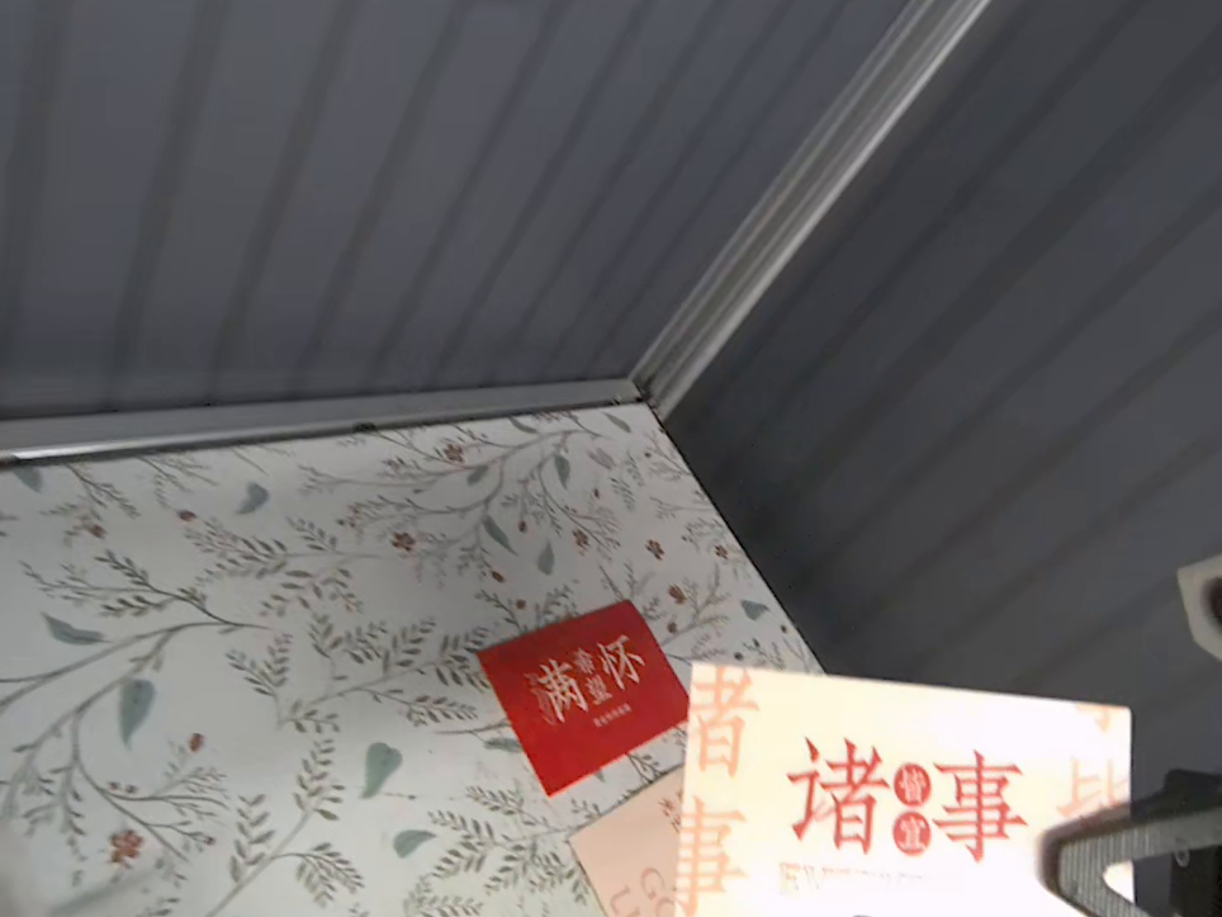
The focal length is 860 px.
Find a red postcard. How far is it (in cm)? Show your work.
Location: (593, 693)
Edge pixels: (557, 623), (623, 755)
Apparent size = sqrt((623 - 557)**2 + (755 - 623)**2) = 148 px
Actual size ~ 9.1 cm
Depth = focal length * actual size / apparent size = 860 * 9.1 / 148 = 52.9 cm
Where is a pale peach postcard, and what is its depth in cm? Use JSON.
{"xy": [872, 799], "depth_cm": 25.9}
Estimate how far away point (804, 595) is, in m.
0.766
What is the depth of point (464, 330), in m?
0.633
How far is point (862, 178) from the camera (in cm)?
69.6
